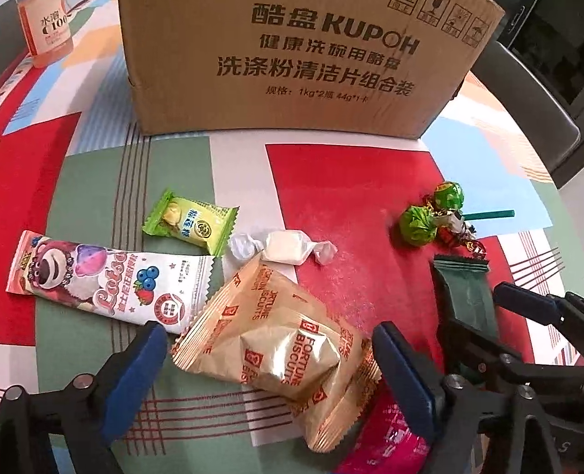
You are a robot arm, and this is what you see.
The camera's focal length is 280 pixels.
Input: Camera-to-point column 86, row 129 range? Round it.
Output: That's 16 cm.
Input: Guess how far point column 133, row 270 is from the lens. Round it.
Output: Depth: 11 cm.
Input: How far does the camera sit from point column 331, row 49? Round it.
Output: Close to 13 cm.
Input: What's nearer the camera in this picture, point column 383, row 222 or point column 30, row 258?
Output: Pretty sure it's point column 30, row 258.
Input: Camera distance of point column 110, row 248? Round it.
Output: Depth: 13 cm.
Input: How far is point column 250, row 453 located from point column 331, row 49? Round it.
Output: approx 21 cm
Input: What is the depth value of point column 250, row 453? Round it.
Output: Close to 10 cm.
